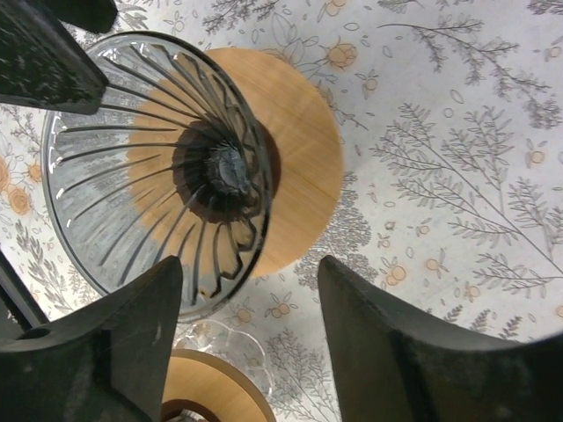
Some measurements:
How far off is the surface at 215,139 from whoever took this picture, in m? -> 0.200 m
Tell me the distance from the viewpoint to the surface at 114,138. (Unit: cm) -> 17.6 cm
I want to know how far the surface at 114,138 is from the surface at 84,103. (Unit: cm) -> 6.8 cm
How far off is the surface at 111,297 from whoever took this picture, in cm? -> 9.6 cm
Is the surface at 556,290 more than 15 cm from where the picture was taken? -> yes
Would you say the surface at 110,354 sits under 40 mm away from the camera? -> no
